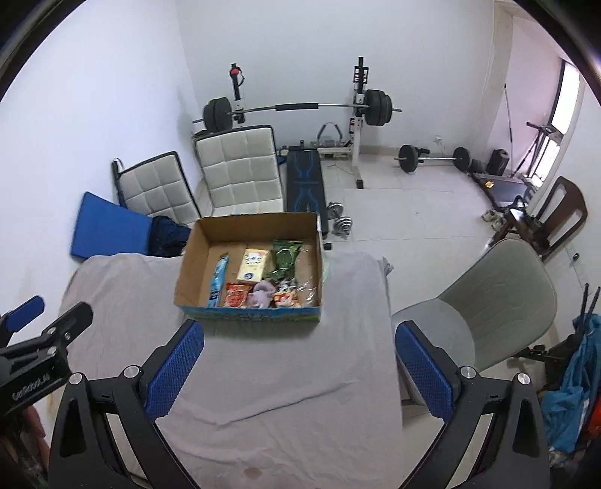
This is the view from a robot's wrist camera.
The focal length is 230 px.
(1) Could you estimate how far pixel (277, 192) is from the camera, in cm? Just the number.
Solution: 120.1
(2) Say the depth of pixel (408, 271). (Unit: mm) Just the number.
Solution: 1391
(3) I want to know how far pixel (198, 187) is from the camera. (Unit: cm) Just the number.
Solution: 194.7
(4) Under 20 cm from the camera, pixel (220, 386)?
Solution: no
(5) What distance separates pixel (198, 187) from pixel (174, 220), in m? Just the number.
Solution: 0.944
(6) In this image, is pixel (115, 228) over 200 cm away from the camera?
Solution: no
